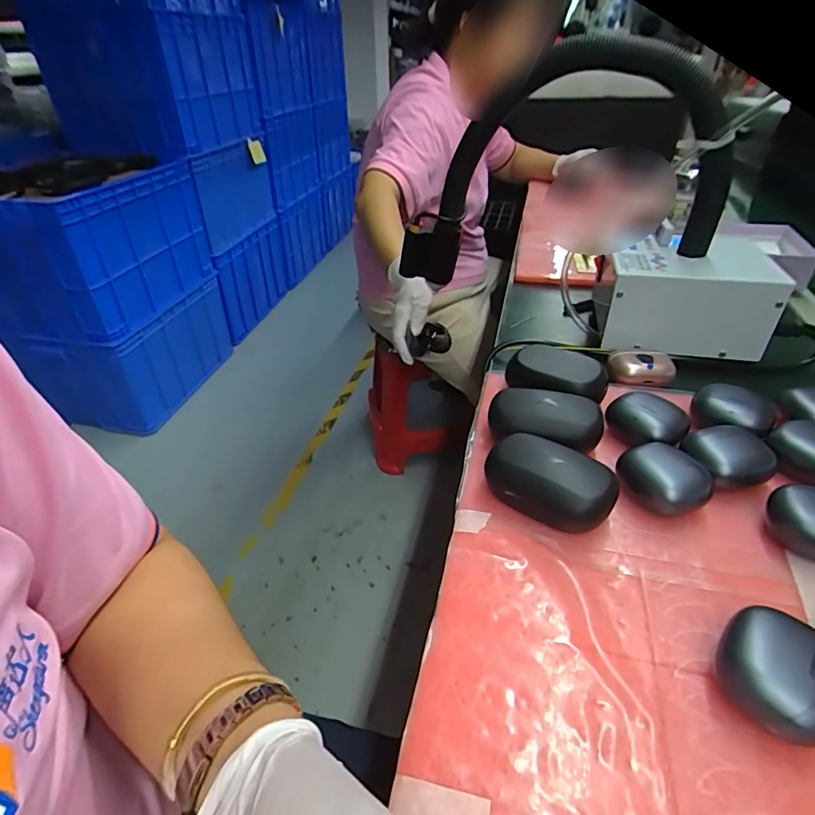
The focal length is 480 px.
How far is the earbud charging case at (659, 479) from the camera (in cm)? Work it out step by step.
Opposite edges: (620, 479), (713, 479)
Real size ≈ 6.5 cm
Apparent size = 713 - 620 = 93 px
Depth = focal length × real size / apparent size = 480 × 6.5 / 93 = 33.5 cm
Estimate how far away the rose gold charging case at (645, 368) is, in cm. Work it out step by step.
Opposite edges: (607, 366), (676, 371)
Real size ≈ 6.7 cm
Apparent size = √((676 - 607)² + (371 - 366)²) = 69 px
Depth = focal length × real size / apparent size = 480 × 6.7 / 69 = 46.6 cm
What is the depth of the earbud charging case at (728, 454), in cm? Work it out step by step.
Opposite edges: (686, 453), (774, 453)
Real size ≈ 6.5 cm
Apparent size = 774 - 686 = 88 px
Depth = focal length × real size / apparent size = 480 × 6.5 / 88 = 35.5 cm
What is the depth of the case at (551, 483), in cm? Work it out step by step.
Opposite edges: (487, 455), (612, 510)
Real size ≈ 9.4 cm
Apparent size = √((612 - 487)² + (510 - 455)²) = 137 px
Depth = focal length × real size / apparent size = 480 × 9.4 / 137 = 32.9 cm
